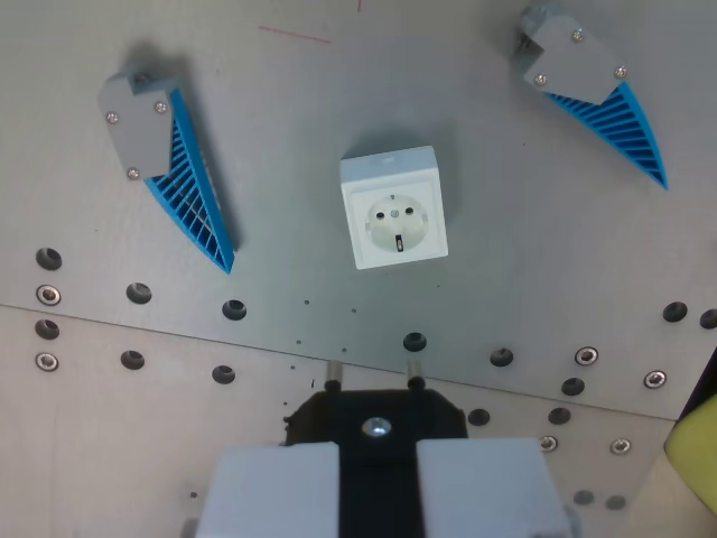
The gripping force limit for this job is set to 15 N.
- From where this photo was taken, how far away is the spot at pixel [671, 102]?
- 439 millimeters
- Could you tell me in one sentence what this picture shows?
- A robot gripper is seen from above a grey metal table with holes and bolts, on which lie a white power socket and two grey and blue finger-like parts.
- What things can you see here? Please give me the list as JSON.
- ["white power socket", "two grey parts with blue ribbed fins", "grey metal table with holes and bolts", "black and white gripper", "yellow-green object at the right edge"]
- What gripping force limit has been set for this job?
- 15 N
